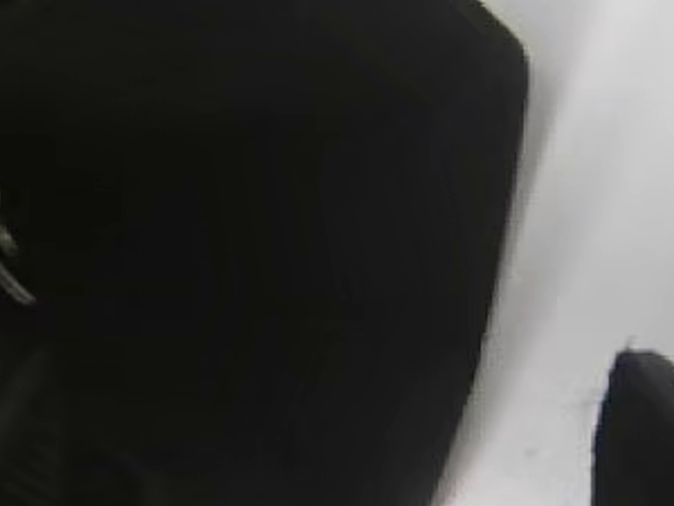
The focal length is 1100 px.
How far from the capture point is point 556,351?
0.303m

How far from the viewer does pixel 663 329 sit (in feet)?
0.970

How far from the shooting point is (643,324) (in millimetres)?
297

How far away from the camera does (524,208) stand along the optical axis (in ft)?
1.018

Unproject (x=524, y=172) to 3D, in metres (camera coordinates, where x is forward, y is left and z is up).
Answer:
(0.311, -0.053, 0.023)

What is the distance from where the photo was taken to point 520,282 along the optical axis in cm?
30.8

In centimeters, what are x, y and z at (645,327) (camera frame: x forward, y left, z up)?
(29.7, -8.3, -2.0)

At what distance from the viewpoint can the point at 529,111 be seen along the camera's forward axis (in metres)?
0.313

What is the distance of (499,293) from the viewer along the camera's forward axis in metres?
0.309

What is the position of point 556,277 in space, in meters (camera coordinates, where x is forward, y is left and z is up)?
(0.306, -0.061, -0.007)

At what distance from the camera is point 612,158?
1.000 feet

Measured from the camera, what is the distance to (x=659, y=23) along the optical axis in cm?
30.5
